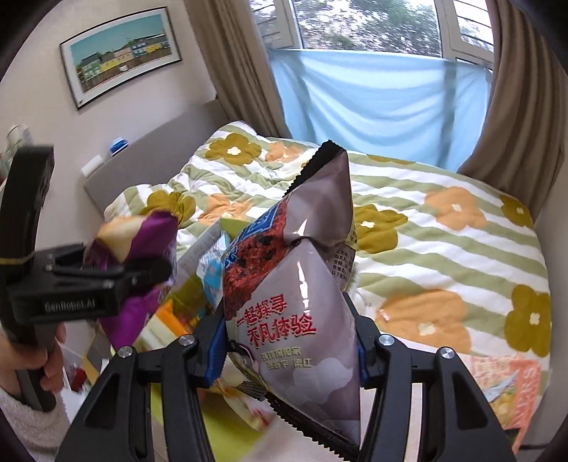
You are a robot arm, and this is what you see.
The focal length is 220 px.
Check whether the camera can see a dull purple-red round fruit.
no
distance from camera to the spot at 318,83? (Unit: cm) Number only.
90.3
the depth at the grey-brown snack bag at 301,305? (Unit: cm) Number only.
7.3
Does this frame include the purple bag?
yes
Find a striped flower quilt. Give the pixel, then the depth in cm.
443,241, 47.9 centimeters
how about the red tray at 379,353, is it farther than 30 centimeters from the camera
not in the image
